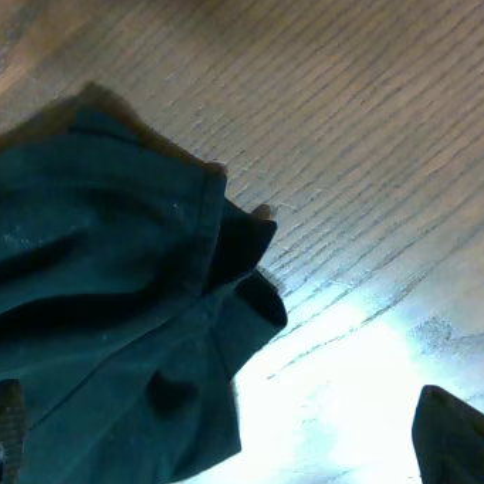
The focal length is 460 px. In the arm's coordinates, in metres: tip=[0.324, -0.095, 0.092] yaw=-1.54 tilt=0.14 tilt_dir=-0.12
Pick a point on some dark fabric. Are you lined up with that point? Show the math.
Dark fabric: pixel (64, 277)
Where the gripper would land: (216, 264)
Error right in the image ≈ -0.063 m
Error up in the image ≈ -0.005 m
Image right, in the arm's axes = (cos(yaw), sin(yaw)) = (cos(-1.54), sin(-1.54)) = (0.031, -1.000)
Image up, in the arm's axes = (-sin(yaw), cos(yaw)) = (1.000, 0.031)
Move = error right · image right + error up · image up = -0.063 · (0.031, -1.000) + (-0.005) · (1.000, 0.031) = (-0.007, 0.063) m
New position = tip + move = (0.324, -0.095) + (-0.007, 0.063) = (0.317, -0.032) m
Length of the move = √((-0.007)² + 0.063²) = 0.063 m
Lined up (within 0.02 m)? 0.063 ≥ 0.02, so no
